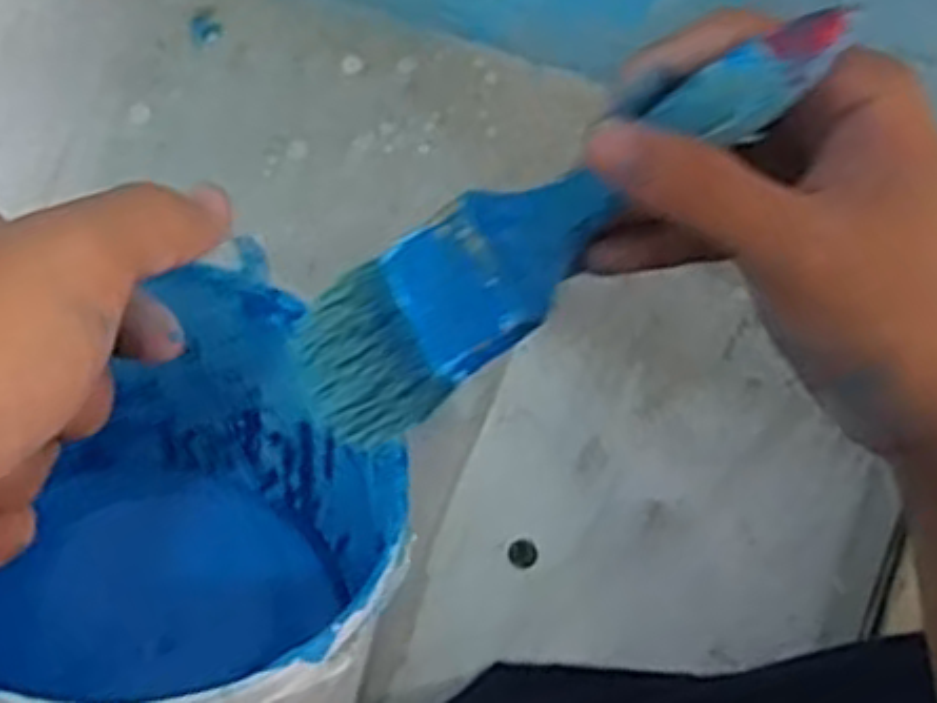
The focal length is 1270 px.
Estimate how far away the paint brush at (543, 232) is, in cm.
34.4
